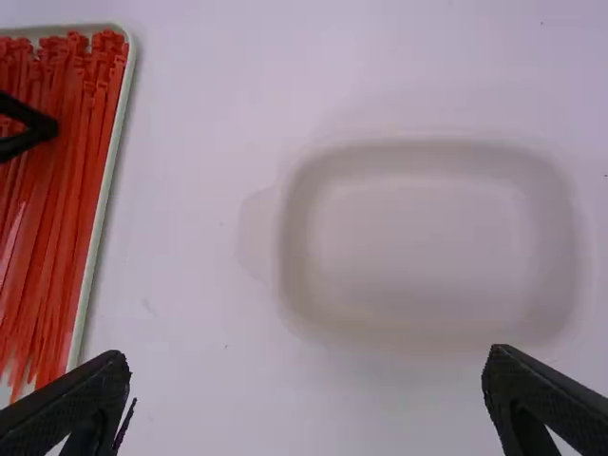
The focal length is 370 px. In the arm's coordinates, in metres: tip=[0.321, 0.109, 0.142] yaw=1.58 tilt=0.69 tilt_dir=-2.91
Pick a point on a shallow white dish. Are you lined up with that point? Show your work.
Shallow white dish: pixel (427, 247)
Going straight down, the gripper lands at: (353, 333)
Offset right in the picture ≈ 0.056 m
Offset up in the picture ≈ 0.059 m
Picture right, in the arm's axes = (cos(yaw), sin(yaw)) = (cos(1.58), sin(1.58)) = (-0.009, 1.000)
Picture up, in the arm's axes = (-sin(yaw), cos(yaw)) = (-1.000, -0.009)
Move = offset right · picture right + offset up · picture up = 0.056 · (-0.009, 1.000) + 0.059 · (-1.000, -0.009) = (-0.060, 0.055) m
Goal = tip + move = (0.321, 0.109) + (-0.060, 0.055) = (0.261, 0.164) m
Distance to move = √((-0.060)² + 0.055²) = 0.081 m
Lined up (within 0.02 m)? 0.081 ≥ 0.02, so no
